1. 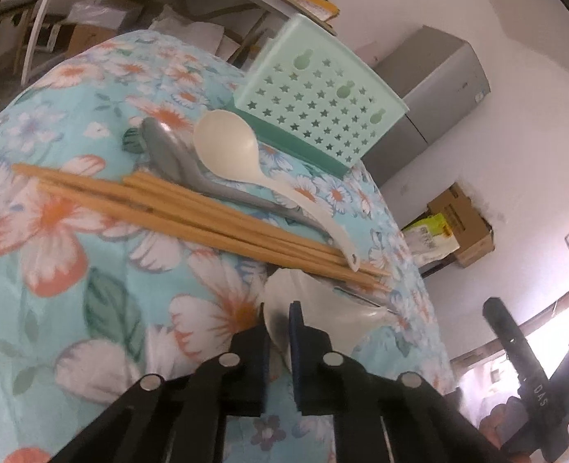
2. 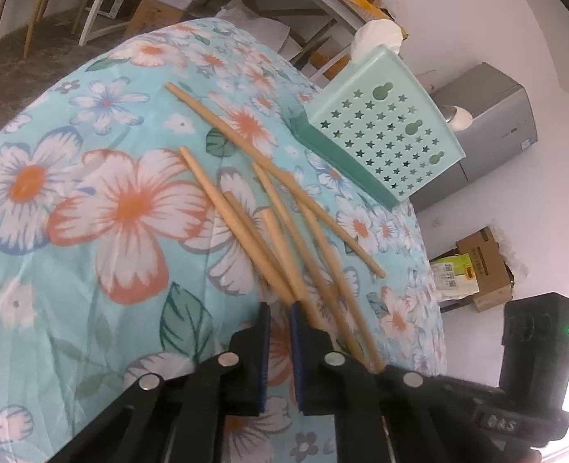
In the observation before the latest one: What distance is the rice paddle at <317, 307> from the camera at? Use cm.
14.5 centimetres, roughly.
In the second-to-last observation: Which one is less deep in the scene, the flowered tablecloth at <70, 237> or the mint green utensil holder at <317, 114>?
The flowered tablecloth, it seems.
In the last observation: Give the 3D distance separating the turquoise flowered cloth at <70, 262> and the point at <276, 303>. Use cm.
It comes to 9.3 centimetres.
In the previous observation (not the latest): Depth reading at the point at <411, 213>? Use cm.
About 198.6 centimetres from the camera.
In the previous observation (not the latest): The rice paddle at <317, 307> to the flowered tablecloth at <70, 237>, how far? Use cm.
13.5 centimetres or so.
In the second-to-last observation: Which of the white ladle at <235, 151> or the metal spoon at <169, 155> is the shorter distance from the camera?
Pretty sure it's the metal spoon.
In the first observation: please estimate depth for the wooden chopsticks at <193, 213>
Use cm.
12.8 centimetres.
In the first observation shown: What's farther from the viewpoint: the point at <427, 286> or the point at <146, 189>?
The point at <427, 286>, I'd say.
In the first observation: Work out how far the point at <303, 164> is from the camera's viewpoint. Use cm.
I'd estimate 26.3 centimetres.
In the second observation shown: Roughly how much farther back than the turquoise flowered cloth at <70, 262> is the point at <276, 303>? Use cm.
Around 5.6 centimetres deeper.
